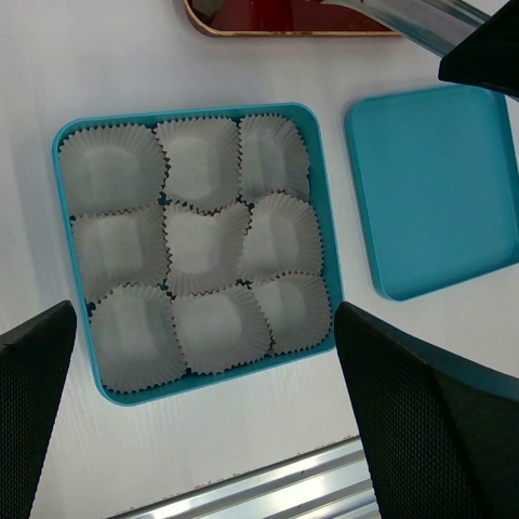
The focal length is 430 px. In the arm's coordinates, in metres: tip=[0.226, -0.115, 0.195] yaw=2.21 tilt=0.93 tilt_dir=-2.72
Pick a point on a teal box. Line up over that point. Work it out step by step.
Teal box: at (295, 112)
Going straight down, the gripper lands at: (142, 292)
Offset right in the picture ≈ 0.107 m
Offset up in the picture ≈ 0.130 m
Picture right, in the arm's axes = (cos(yaw), sin(yaw)) = (cos(2.21), sin(2.21)) = (-0.597, 0.803)
Picture up, in the arm's axes = (-sin(yaw), cos(yaw)) = (-0.803, -0.597)
Move = offset right × picture right + offset up × picture up = 0.107 × (-0.597, 0.803) + 0.130 × (-0.803, -0.597) = (-0.168, 0.008) m
Target = tip + move = (0.226, -0.115) + (-0.168, 0.008) = (0.058, -0.107) m
Distance to move = √((-0.168)² + 0.008²) = 0.168 m
Lined up before the move (within 0.02 m)? 0.168 ≥ 0.02, so no
